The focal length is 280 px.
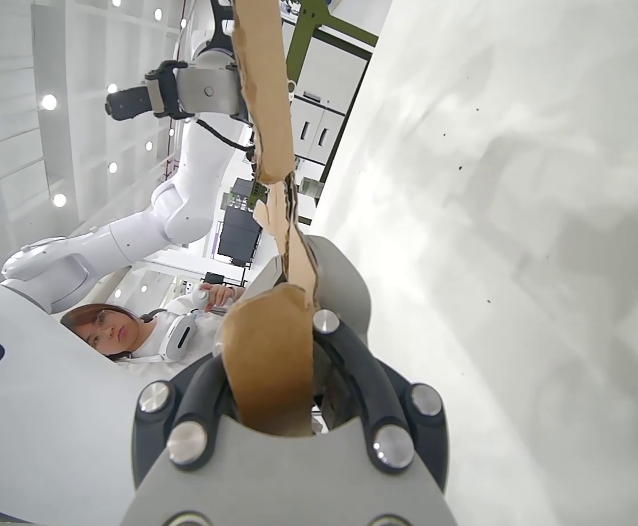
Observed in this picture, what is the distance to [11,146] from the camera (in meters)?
2.78

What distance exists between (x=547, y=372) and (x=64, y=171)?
5398 millimetres

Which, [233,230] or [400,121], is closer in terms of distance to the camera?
[400,121]

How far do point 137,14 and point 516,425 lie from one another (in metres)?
6.43

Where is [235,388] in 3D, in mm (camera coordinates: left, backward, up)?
(23, -73, -34)

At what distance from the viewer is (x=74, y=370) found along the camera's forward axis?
349 millimetres

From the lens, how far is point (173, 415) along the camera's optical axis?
2.61 inches

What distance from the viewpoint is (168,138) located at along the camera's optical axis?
5.88 m

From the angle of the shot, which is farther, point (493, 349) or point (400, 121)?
point (400, 121)

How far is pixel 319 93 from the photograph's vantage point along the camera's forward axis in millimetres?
1286

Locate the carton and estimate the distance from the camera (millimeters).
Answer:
[263,107], 80 millimeters

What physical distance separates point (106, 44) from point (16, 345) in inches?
214.55

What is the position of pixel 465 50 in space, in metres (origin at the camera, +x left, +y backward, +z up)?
(-0.146, -0.258, 0.213)

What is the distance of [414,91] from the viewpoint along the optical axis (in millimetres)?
341

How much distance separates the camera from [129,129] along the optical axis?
4.62 m

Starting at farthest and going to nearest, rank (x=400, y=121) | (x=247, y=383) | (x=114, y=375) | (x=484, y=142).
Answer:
1. (x=114, y=375)
2. (x=400, y=121)
3. (x=484, y=142)
4. (x=247, y=383)

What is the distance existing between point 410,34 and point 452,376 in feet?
1.49

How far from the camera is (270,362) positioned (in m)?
0.07
